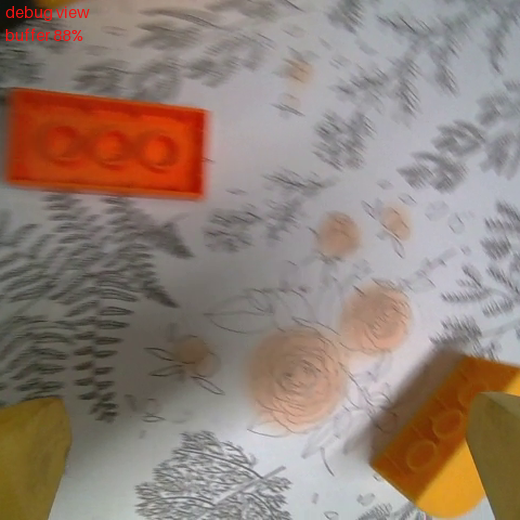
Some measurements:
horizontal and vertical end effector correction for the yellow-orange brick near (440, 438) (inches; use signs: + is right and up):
(+2.6, -2.2)
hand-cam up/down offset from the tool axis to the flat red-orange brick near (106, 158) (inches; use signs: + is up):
+1.6
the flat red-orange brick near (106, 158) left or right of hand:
left
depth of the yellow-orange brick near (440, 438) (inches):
6.1
